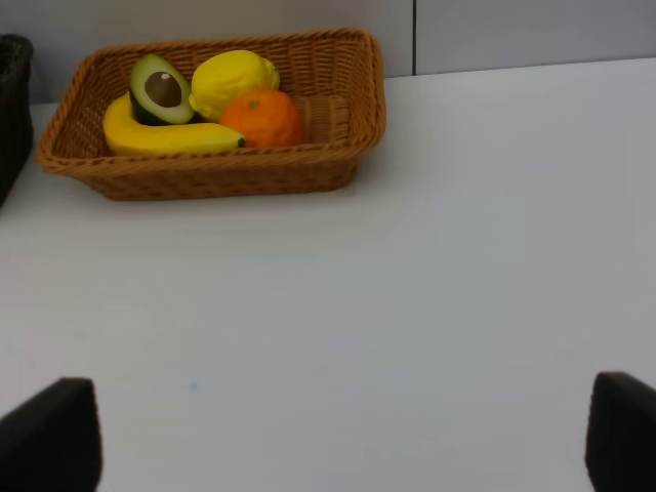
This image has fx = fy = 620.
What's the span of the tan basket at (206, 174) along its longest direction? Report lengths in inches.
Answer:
Approx. 11.8 in
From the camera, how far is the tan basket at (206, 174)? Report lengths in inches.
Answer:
Approx. 20.7 in
